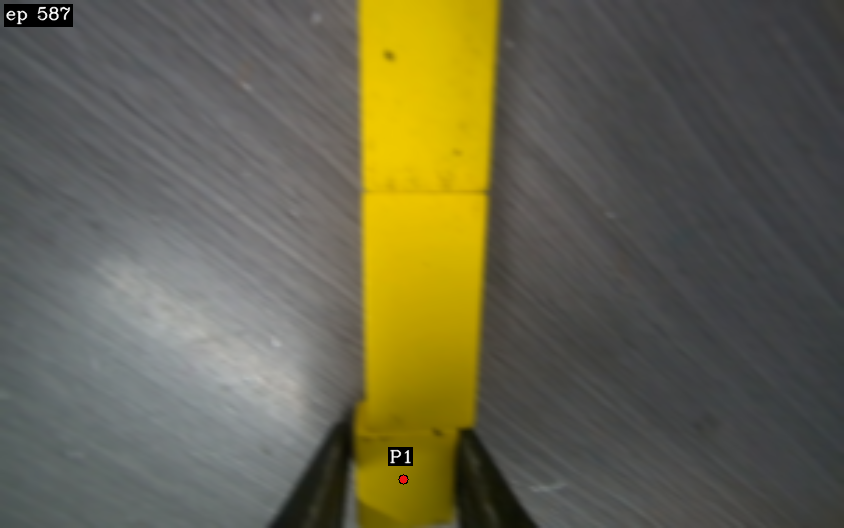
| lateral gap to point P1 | 0.2cm left. |
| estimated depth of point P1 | 8.2cm. |
